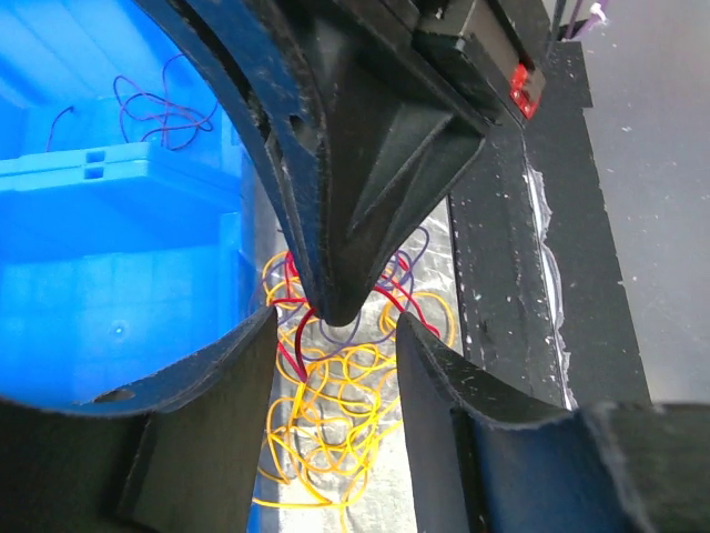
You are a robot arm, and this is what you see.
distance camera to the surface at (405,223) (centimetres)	14
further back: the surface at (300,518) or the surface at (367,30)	surface at (300,518)
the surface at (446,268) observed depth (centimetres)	33
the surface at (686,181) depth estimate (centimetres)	33
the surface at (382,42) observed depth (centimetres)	9
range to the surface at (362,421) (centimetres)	30
